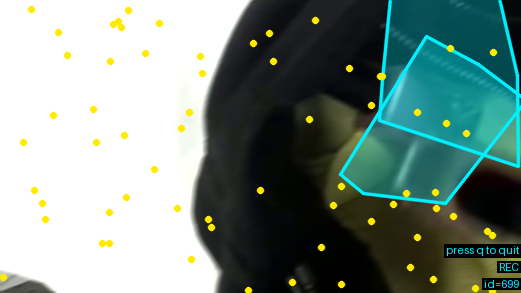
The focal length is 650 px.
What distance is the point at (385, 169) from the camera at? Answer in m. Around 0.270 m.
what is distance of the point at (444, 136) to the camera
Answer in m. Around 0.259 m.
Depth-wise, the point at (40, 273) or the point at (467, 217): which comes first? The point at (467, 217).
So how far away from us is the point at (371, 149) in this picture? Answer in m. Around 0.264 m.
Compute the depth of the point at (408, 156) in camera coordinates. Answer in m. Around 0.264 m.
